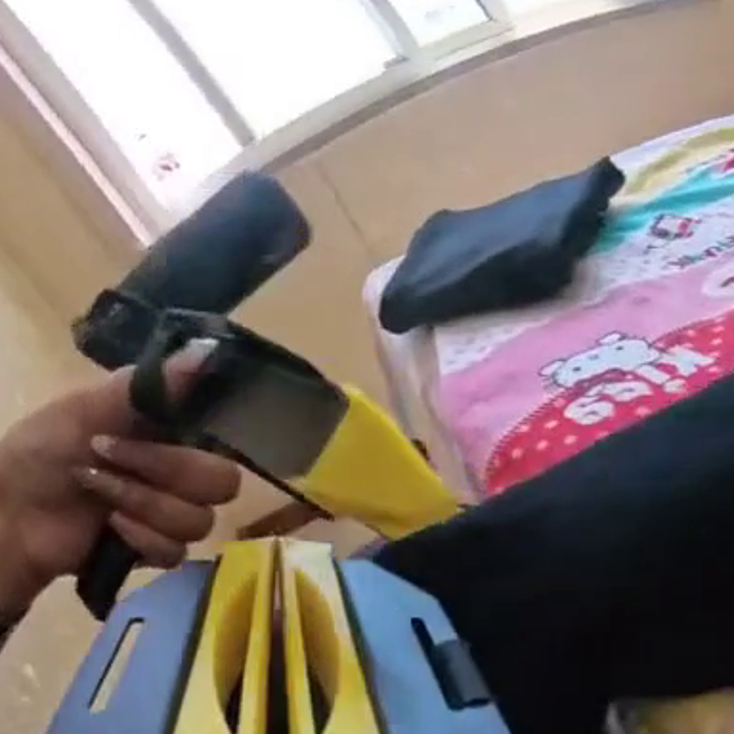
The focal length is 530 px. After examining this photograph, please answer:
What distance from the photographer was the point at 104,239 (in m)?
1.63

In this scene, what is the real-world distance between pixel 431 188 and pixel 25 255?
132.6 cm

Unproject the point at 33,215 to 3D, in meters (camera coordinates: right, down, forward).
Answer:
(-1.047, -0.580, 1.564)

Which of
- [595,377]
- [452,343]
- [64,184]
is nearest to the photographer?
[595,377]

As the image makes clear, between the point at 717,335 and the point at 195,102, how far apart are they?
5.876 ft

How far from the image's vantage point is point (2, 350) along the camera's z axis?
1.27 m

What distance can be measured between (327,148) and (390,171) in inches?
8.03

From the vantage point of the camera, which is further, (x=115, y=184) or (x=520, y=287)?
(x=115, y=184)

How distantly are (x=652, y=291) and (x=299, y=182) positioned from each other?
4.178ft

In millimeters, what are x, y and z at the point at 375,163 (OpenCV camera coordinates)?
(41, -648, 1699)

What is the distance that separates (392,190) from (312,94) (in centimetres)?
49.0

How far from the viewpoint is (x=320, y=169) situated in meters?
1.68

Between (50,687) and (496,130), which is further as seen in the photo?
(496,130)

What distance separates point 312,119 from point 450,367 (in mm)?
1297

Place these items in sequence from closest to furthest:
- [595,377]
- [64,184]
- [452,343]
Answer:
[595,377], [452,343], [64,184]

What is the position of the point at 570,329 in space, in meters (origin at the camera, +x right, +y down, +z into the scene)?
(0.231, -0.052, 0.607)

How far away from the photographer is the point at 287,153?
5.353 ft

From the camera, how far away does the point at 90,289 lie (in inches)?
65.12

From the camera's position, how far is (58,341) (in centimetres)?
157.2

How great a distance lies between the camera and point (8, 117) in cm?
147.3

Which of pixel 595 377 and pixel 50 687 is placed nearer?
pixel 595 377

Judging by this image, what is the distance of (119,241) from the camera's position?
5.358 ft

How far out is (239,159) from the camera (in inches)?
66.05
